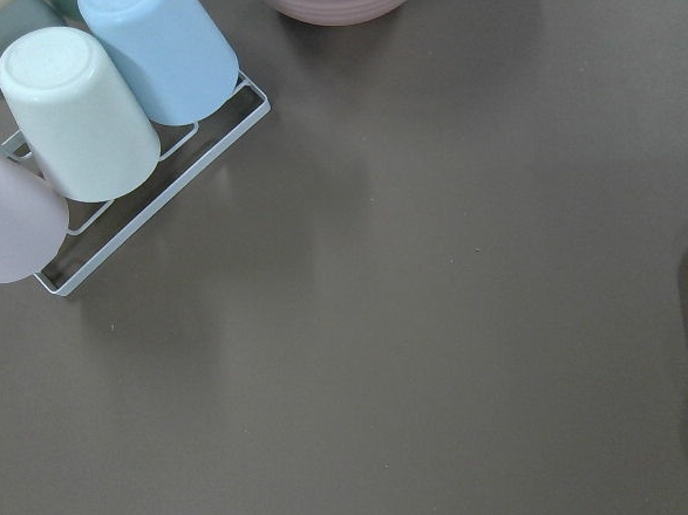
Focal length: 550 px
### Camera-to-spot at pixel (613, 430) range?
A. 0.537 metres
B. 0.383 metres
B.

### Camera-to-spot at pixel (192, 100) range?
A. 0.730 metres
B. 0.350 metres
B.

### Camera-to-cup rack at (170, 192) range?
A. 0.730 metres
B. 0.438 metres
B.

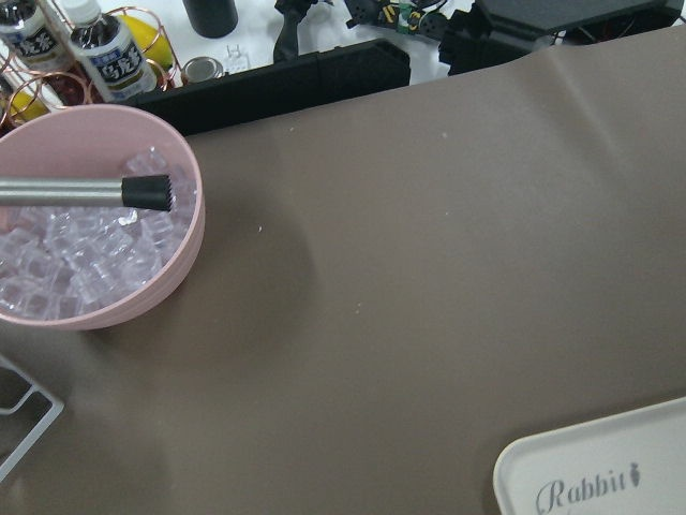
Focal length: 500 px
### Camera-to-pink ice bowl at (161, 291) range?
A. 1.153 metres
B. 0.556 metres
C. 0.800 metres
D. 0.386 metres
D.

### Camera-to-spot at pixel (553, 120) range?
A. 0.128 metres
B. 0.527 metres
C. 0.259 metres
B.

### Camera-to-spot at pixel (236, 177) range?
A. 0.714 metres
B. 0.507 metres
B.

